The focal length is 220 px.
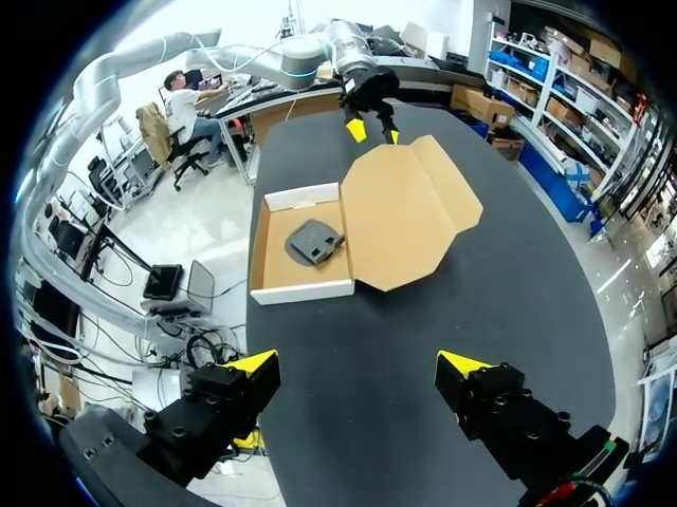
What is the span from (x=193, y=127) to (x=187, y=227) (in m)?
1.172

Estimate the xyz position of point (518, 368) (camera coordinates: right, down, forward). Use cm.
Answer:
(25.2, 15.1, 24.8)

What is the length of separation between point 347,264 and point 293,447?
282mm

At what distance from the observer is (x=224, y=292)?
1.048 m

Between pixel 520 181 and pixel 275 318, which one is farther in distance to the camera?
pixel 520 181

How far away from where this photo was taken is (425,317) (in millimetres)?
300

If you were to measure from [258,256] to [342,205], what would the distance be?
16.7cm

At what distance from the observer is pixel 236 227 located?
1.380 m

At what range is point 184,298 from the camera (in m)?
0.809

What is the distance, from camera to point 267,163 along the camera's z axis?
504 millimetres

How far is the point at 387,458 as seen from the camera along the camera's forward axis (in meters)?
0.206

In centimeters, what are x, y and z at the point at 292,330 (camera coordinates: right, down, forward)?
(-8.7, 8.5, 29.9)

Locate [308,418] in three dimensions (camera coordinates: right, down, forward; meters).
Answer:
(-0.060, 0.193, 0.238)

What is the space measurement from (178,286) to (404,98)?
7.712 feet

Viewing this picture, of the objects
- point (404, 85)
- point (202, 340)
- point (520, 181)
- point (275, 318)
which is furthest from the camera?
point (404, 85)

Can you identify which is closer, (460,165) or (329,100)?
(460,165)

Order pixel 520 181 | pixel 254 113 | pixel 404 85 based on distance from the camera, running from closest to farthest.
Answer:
1. pixel 520 181
2. pixel 254 113
3. pixel 404 85

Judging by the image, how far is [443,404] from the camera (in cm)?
23.9

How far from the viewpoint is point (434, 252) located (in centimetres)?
23.9

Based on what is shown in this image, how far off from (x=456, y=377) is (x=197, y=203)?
2.219 m

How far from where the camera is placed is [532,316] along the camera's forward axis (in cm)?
28.5

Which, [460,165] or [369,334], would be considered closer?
[369,334]

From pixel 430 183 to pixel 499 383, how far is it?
0.276 metres
